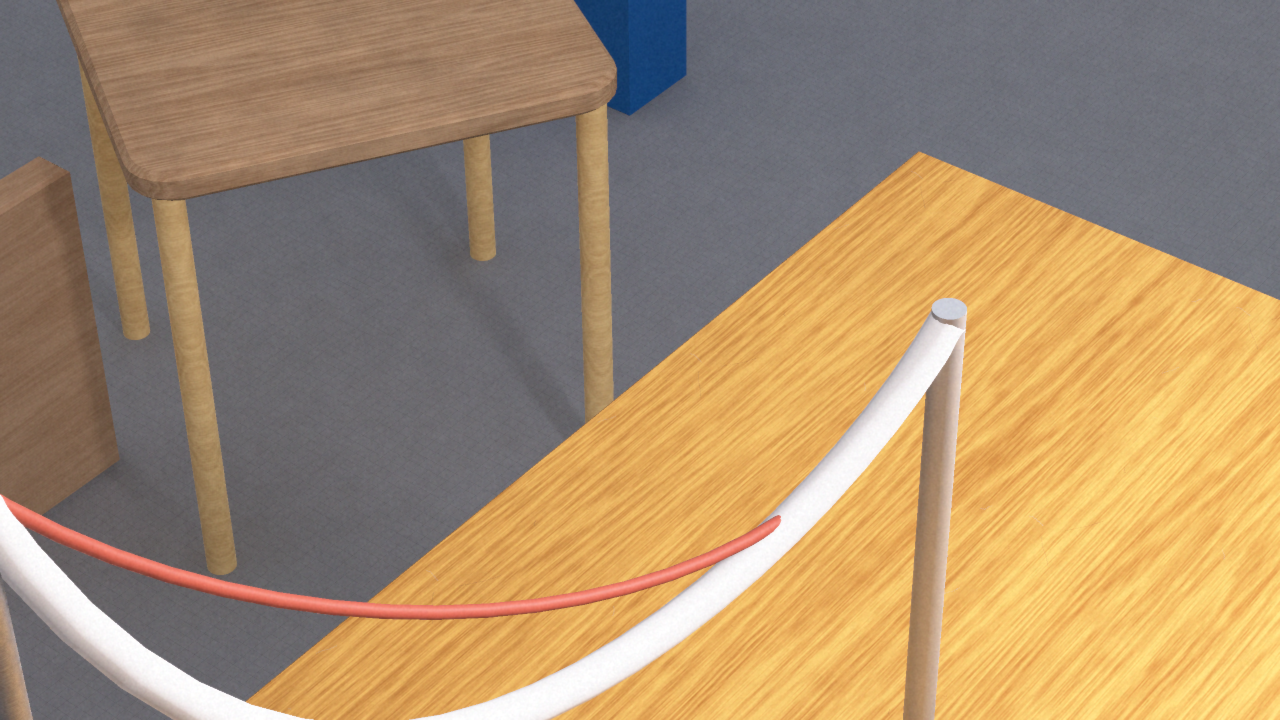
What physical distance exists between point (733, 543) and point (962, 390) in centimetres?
45.9

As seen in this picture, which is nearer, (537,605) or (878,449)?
(537,605)

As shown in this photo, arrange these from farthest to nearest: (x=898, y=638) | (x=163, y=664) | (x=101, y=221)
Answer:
(x=101, y=221) → (x=898, y=638) → (x=163, y=664)

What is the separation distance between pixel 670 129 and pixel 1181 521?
186.9 centimetres

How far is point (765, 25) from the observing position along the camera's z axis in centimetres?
332.4

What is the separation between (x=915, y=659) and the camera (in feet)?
3.54

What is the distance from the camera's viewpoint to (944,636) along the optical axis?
1.27 metres

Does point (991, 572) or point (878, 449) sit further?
point (991, 572)

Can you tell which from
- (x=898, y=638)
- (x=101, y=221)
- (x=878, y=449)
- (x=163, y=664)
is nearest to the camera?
(x=163, y=664)

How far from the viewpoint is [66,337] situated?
257.4 cm

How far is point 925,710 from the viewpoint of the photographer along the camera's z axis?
1.10 metres

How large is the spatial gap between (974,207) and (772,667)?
37.9cm

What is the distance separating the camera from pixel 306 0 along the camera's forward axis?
250.6 cm

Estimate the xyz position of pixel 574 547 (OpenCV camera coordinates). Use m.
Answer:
(-0.031, 0.090, 1.320)

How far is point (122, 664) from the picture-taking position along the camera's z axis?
812 millimetres

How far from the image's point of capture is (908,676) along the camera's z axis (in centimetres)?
108.9

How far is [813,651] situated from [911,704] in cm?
17.0

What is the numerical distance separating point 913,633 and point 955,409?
0.378ft

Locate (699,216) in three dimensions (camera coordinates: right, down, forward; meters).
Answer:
(0.065, -0.158, 3.020)

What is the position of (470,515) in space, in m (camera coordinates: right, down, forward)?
(-0.163, 0.150, 2.644)

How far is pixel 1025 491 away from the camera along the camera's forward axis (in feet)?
4.42

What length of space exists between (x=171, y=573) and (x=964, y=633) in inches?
21.53
